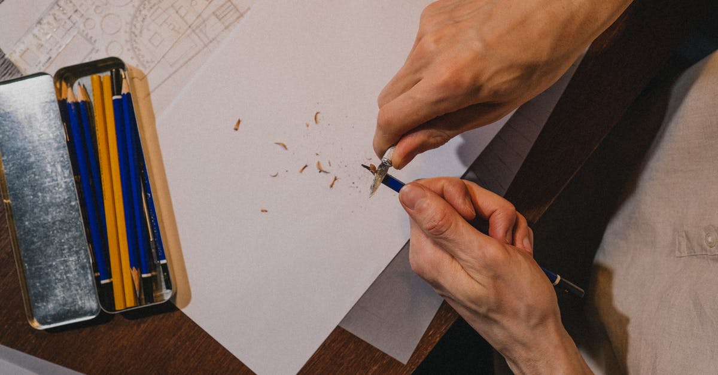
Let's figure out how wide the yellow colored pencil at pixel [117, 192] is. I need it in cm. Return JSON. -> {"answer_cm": 0.6}
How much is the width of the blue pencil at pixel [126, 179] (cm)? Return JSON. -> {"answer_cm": 0.6}
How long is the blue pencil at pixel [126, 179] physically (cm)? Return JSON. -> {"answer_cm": 17.2}
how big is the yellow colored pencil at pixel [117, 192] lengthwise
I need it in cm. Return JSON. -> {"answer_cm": 17.3}
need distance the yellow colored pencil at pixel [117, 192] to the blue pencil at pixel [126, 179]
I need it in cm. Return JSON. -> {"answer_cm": 1.2}
